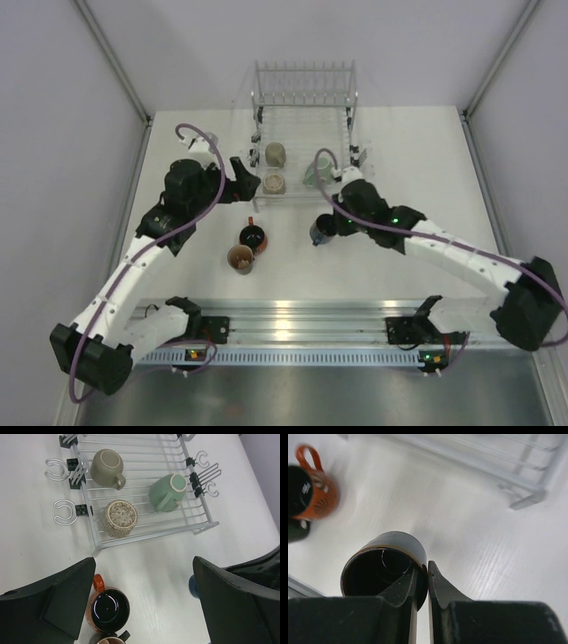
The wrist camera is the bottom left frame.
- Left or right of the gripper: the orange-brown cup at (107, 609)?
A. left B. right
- A. left
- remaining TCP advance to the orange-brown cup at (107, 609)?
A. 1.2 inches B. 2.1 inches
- A. 1.2 inches
